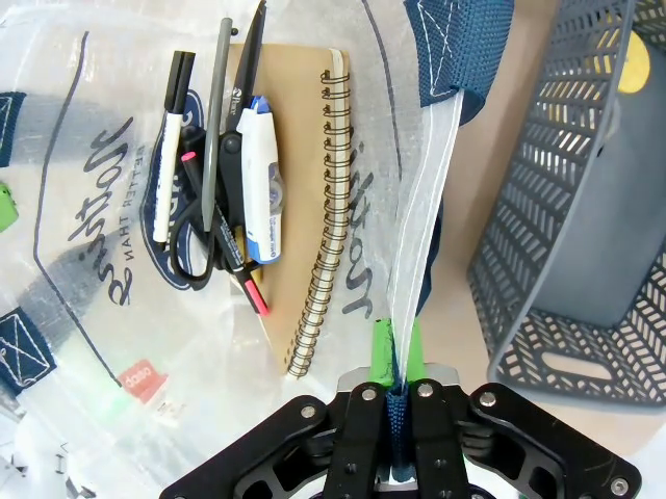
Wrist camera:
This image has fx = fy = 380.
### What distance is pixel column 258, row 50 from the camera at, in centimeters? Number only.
14.4

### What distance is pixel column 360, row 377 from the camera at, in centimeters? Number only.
11.5

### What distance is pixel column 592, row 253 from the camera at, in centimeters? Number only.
28.3

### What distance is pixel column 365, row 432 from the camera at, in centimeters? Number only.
8.7

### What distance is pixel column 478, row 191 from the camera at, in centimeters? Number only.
28.9

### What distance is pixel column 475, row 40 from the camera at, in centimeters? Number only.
8.1

